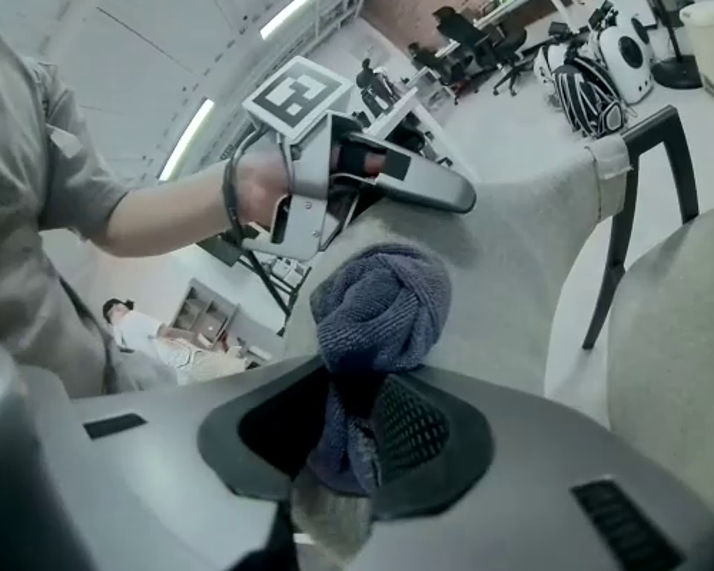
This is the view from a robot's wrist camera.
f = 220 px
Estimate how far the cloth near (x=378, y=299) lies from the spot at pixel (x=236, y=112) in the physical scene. Roughly 483.1 cm.
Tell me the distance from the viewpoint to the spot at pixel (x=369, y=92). Its depth is about 88.2 cm.
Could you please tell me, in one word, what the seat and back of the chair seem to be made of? Fabric
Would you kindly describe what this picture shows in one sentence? A gripper holds a bunched-up blue cloth by a pale upholstered chair, while a person wearing another gripper device reaches in from the left and a bright workspace with desks and office chairs fills the background.
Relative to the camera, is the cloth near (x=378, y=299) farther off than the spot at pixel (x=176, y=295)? No
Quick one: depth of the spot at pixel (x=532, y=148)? Roughly 107.2 cm.
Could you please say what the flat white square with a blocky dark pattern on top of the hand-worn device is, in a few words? A fiducial marker tag
